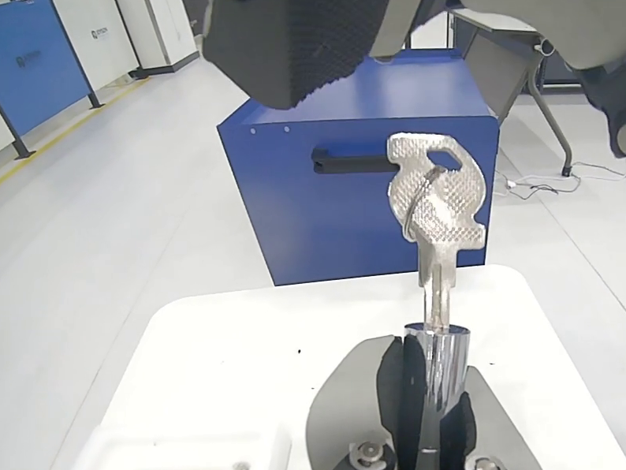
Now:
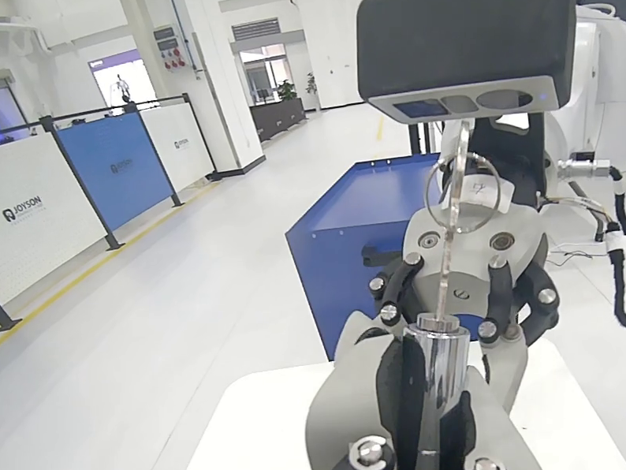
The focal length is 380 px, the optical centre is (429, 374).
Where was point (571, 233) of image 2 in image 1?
[538, 165]
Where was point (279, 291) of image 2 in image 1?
[218, 210]
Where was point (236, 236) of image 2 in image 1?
[165, 144]
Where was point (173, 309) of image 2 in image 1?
[94, 228]
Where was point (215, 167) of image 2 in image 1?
[140, 63]
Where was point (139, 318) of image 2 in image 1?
[55, 238]
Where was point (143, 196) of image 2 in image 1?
[56, 95]
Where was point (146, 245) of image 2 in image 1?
[60, 153]
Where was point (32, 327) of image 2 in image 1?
out of view
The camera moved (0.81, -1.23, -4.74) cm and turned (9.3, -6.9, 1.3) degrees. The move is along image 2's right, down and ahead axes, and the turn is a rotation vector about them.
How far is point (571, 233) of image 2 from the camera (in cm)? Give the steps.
Same point in image 1: (538, 165)
Lens distortion: small
Corrected for the turn = (538, 165) rotated by (-9.3, 6.9, -1.3) degrees = (575, 230)
Parallax in x = 575 - 571 = 4 px, too small to triangulate
Depth ≈ 266.9 cm
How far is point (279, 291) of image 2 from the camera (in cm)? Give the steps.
Same point in image 1: (218, 210)
Lens distortion: too large to triangulate
Depth ≈ 234.8 cm
